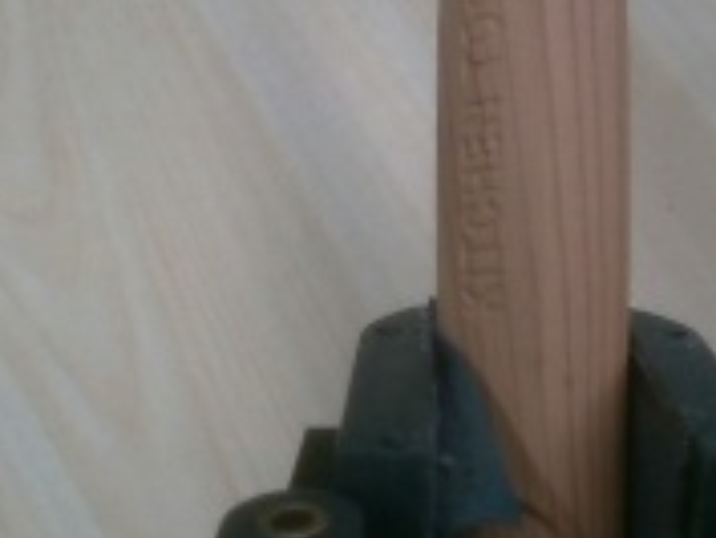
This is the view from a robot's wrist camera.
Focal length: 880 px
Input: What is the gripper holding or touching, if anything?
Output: It seems to be holding a long brown handle with raised or stamped lettering on it.
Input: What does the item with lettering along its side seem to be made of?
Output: It seems to be made of wood, with visible grain running along its length.
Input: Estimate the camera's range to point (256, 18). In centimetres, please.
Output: around 19.4cm
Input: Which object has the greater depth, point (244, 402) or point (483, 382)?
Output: point (244, 402)
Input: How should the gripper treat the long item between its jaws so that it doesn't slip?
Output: Grip it firmly and evenly.
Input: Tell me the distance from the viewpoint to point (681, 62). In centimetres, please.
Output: around 18.5cm
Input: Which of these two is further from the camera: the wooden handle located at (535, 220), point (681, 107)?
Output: point (681, 107)
